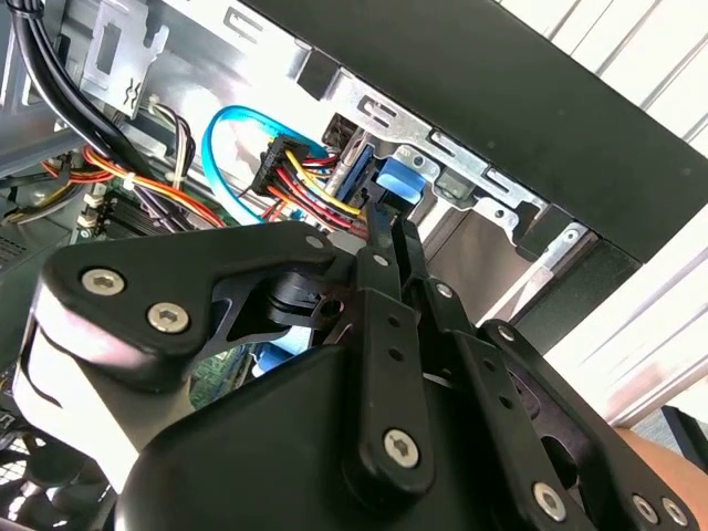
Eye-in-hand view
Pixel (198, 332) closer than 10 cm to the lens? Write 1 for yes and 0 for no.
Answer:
1
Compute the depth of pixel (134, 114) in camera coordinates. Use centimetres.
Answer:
25.5 cm
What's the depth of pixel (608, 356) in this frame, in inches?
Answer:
14.9 in
